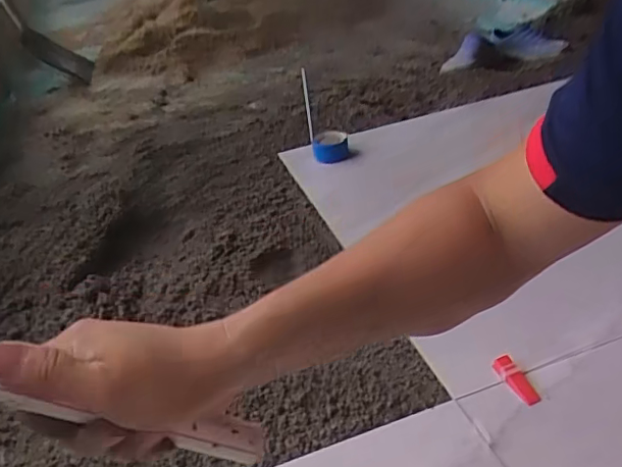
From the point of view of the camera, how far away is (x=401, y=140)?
1305 mm

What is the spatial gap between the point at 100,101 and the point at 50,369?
1.69 metres

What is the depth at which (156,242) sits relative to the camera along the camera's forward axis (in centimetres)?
108.0

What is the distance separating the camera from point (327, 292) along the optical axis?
1.202 feet

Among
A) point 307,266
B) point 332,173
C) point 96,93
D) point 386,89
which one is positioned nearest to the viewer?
point 307,266

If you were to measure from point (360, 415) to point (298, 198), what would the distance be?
52.2 cm

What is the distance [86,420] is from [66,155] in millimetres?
1381

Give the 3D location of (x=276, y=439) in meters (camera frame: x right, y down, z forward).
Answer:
(-0.039, 0.235, 0.667)

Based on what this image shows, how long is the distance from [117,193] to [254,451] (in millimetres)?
836

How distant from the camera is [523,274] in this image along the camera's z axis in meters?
0.41

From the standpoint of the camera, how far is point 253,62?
209.7cm

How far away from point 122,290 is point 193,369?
0.63m

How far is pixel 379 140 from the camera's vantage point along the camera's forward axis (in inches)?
50.65

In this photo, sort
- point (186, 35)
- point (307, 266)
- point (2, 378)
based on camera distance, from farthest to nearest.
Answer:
1. point (186, 35)
2. point (307, 266)
3. point (2, 378)

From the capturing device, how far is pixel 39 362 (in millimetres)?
299

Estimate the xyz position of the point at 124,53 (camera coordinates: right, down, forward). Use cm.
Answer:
(-66.1, -63.9, 207.9)

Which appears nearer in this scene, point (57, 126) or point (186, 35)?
point (57, 126)

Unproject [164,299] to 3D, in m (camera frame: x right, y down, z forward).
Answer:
(-0.223, 0.100, 0.893)

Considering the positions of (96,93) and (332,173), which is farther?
(96,93)

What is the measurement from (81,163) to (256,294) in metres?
0.85

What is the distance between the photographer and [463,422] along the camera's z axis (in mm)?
652

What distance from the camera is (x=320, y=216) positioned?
3.535 feet

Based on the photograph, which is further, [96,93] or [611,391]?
[96,93]
